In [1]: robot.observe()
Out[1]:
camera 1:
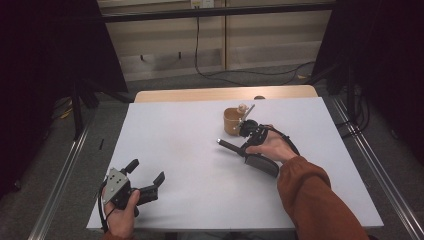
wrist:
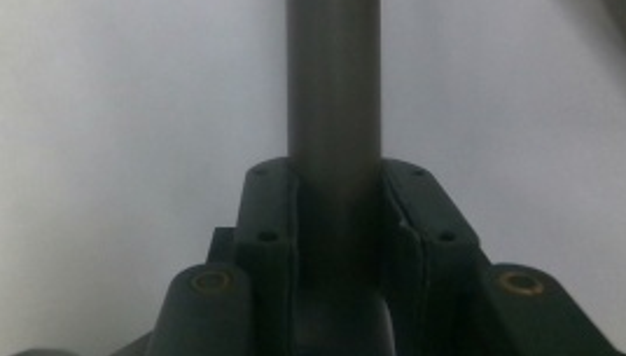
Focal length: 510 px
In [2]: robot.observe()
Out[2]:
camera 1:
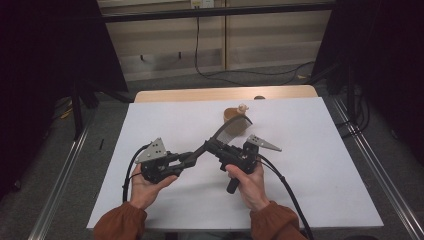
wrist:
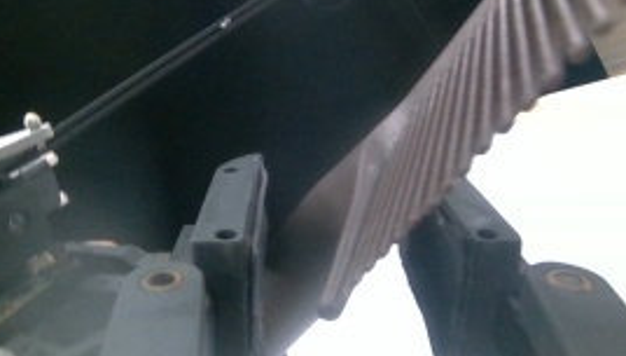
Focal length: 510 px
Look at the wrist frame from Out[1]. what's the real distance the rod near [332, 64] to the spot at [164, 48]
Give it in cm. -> About 7.4 centimeters apart.
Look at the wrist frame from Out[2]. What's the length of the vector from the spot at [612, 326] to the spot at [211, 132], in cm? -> ~127.5 centimeters
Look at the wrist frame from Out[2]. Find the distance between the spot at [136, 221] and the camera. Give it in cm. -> Roughly 119.9 centimeters.
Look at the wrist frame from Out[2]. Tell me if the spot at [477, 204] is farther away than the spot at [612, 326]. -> Yes.
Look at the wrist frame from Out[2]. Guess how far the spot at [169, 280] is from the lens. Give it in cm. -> Around 7.3 centimeters.
